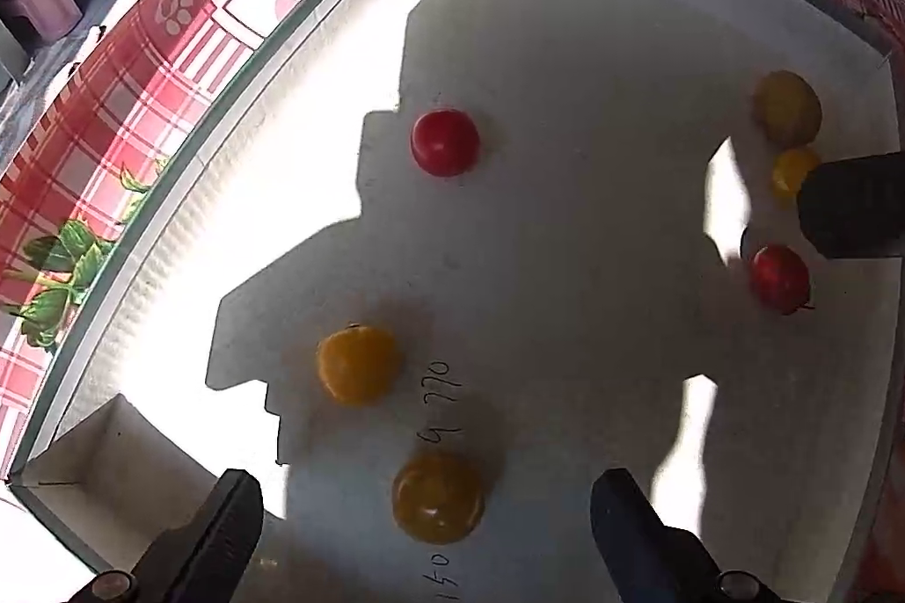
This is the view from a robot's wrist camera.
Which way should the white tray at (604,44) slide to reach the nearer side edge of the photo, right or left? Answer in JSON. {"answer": "right"}
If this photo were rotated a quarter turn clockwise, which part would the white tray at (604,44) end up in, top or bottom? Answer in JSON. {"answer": "bottom"}
